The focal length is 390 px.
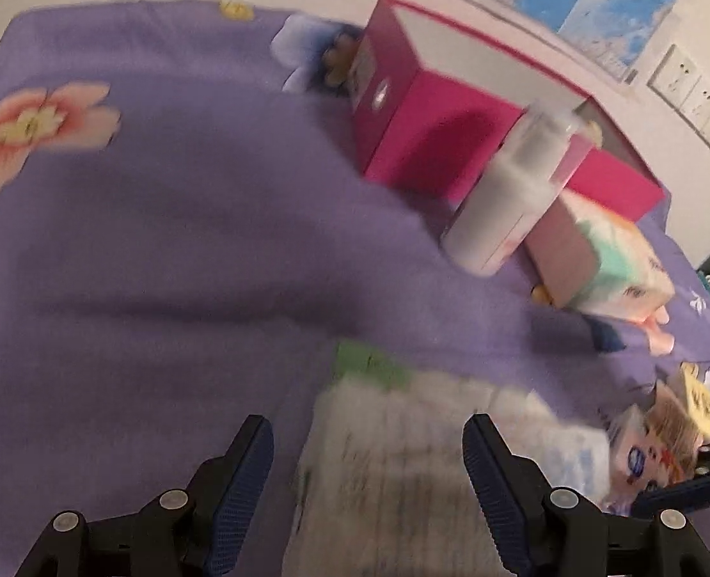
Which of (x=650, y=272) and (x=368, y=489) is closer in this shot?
(x=368, y=489)

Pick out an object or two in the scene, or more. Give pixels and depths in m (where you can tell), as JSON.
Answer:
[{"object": "purple flowered cloth", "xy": [110, 254], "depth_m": 0.163}, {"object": "pastel tissue pack", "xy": [610, 254], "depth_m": 0.226}, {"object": "open magenta box", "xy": [430, 140], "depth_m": 0.246}, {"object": "white bottle", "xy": [501, 204], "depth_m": 0.208}, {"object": "soft clear plastic packet", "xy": [399, 510]}]

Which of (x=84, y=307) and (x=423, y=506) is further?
(x=84, y=307)

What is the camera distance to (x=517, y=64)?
0.356 meters

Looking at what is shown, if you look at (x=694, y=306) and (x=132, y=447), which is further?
(x=694, y=306)

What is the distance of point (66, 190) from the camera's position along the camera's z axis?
176 millimetres

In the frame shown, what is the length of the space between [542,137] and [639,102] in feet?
1.482

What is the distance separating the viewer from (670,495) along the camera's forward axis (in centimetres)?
12.4

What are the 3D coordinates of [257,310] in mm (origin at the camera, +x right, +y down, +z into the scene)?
(-44, 10, 172)

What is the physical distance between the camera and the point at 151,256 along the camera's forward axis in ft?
0.559

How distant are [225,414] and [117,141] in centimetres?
20.0

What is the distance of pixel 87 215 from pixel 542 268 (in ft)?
0.974

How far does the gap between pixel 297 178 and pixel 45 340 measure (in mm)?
177

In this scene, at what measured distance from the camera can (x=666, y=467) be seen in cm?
16.1

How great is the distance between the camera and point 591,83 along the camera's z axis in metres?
0.415

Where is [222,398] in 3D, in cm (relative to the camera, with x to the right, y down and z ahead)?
(-5.2, 4.2, 14.3)

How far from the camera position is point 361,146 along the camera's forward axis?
28.5cm

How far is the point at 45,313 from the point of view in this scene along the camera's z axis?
13.4cm
